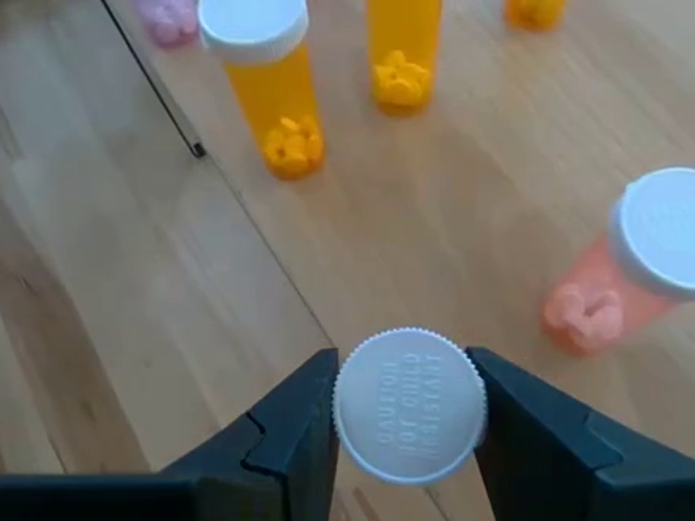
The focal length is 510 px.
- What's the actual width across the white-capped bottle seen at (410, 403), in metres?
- 0.026 metres.
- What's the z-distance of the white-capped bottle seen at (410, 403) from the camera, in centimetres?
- 8.5 centimetres.
